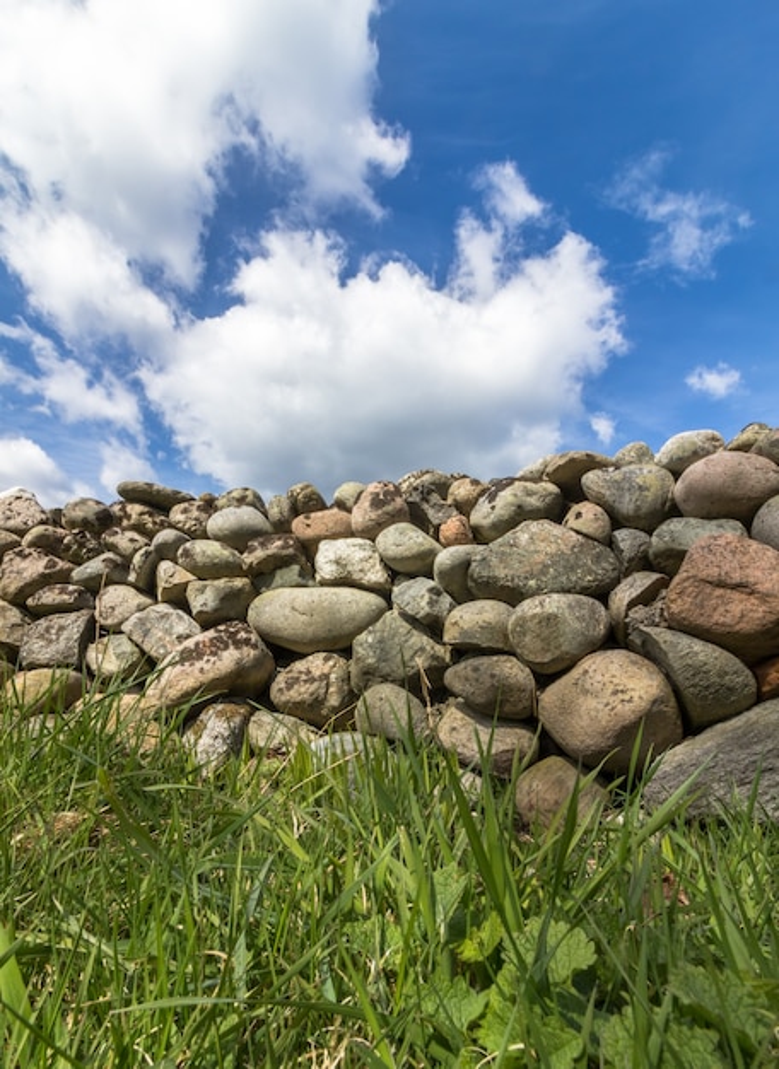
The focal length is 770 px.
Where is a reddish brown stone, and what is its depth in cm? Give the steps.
Position in the image: (322, 526)
Endpoints: (292, 533), (351, 519)
Size in the image = √((351 − 292)² + (533 − 519)²) = 61 px
Actual size ≈ 17.0 cm
Depth = focal length × actual size ÷ size in the image = 770 × 17.0 ÷ 61 = 214.6 cm
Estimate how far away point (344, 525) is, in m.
2.20
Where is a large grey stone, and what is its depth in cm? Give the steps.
Position in the image: (542, 564)
Endpoints: (470, 567), (615, 560)
Size in the image = √((615 − 470)² + (567 − 560)²) = 145 px
Actual size ≈ 35.0 cm
Depth = focal length × actual size ÷ size in the image = 770 × 35.0 ÷ 145 = 185.9 cm
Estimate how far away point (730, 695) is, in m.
1.66
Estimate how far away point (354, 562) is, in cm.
208.1
